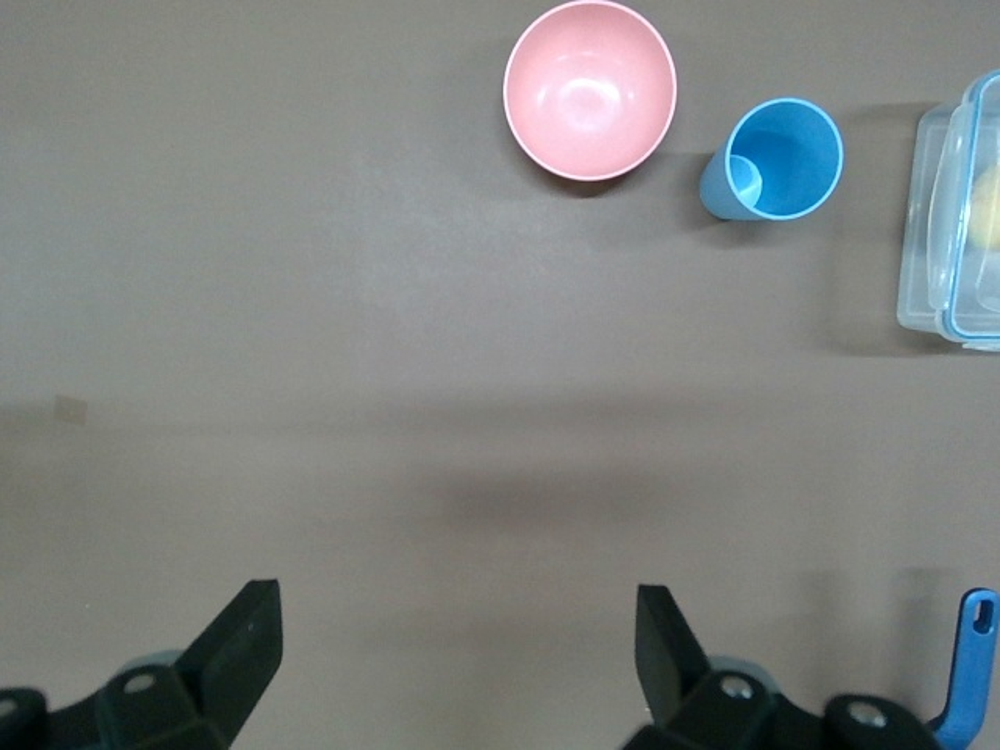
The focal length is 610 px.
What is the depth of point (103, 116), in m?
0.526
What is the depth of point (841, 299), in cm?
54.1
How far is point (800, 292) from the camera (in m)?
0.540
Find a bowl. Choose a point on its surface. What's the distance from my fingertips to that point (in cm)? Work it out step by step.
Where the fingertips would meet: at (464, 597), depth ≈ 16.4 cm
Bowl: at (591, 77), depth ≈ 50.3 cm
Ahead = object depth − fingertip depth = 50.3 − 16.4 = 33.9 cm
Right of the fingertips ≈ 8.4 cm
Down from the fingertips ≈ -31.1 cm
Straight-line distance = √(ahead² + right² + down²) = √(33.9² + 8.4² + (-31.1)²) = 46.8 cm
